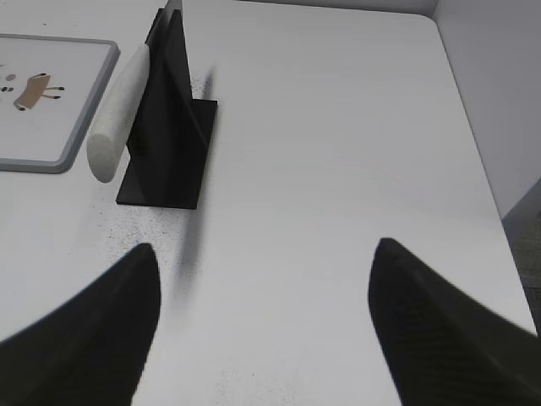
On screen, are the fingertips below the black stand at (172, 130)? Yes.
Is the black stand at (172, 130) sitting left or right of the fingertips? Pretty sure it's left.
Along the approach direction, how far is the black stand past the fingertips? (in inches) 11.4 in or so.
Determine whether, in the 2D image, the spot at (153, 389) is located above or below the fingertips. In the 2D image, the spot at (153, 389) is below the fingertips.
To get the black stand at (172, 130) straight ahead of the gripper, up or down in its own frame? It's down in the gripper's frame.
